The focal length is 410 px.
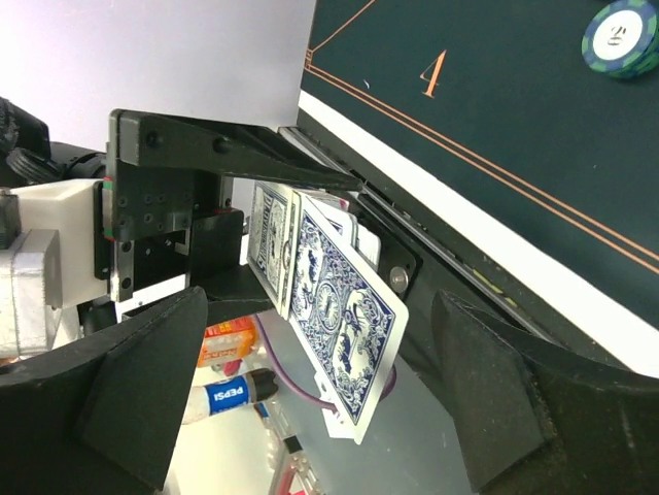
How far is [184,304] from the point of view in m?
0.124

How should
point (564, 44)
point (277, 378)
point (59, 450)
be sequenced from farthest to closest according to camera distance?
point (277, 378) > point (564, 44) > point (59, 450)

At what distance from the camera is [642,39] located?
232 millimetres

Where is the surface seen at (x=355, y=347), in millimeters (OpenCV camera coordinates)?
(11, 37, 151)

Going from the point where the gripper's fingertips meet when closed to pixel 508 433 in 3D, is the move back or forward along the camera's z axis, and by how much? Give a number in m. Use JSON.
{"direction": "back", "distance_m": 0.063}

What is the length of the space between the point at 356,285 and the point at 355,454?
53.8 cm

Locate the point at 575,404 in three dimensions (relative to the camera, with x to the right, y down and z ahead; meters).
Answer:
(0.039, 0.025, 0.064)

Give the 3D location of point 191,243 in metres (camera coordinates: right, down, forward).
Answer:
(-0.078, -0.001, 0.231)

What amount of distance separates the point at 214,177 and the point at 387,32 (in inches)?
12.69

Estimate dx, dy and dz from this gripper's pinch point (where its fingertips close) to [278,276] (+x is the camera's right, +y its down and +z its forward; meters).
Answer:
(-0.023, -0.003, 0.065)

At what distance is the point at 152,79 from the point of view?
57.1 cm

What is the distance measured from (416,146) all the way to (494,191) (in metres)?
0.109

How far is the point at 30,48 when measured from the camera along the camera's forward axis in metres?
0.487

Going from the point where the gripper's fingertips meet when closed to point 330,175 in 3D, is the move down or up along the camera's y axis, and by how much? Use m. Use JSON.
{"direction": "up", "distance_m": 0.057}

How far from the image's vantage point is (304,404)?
73.7 cm

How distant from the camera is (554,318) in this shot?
32.3cm

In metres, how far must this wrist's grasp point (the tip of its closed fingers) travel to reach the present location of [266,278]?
0.090

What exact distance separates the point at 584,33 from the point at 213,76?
490 millimetres

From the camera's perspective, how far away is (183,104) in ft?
1.998

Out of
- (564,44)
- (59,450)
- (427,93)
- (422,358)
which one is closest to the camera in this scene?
(59,450)

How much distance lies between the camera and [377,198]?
50.5cm

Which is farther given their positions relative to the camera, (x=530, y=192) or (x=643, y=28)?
(x=530, y=192)

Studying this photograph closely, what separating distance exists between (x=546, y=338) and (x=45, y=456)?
1.161ft

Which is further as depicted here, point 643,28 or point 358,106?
point 358,106

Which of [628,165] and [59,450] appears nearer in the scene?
[59,450]

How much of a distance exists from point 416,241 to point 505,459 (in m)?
0.370

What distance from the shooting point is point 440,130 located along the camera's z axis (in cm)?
40.2
